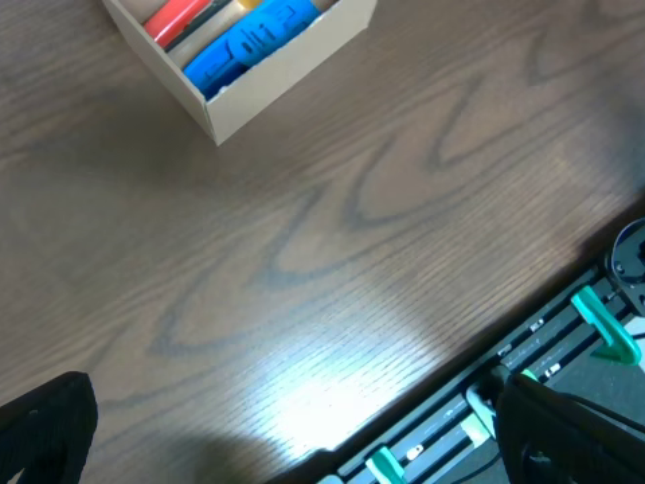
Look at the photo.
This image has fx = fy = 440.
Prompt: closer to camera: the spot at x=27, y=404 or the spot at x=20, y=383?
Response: spot at x=27, y=404

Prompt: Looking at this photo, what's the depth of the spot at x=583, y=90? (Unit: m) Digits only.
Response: 0.456

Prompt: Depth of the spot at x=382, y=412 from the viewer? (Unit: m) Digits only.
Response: 0.395

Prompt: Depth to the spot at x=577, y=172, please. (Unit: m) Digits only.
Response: 0.445

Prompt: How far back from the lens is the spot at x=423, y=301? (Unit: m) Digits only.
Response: 0.411

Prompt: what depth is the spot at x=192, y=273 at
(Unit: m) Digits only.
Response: 0.387

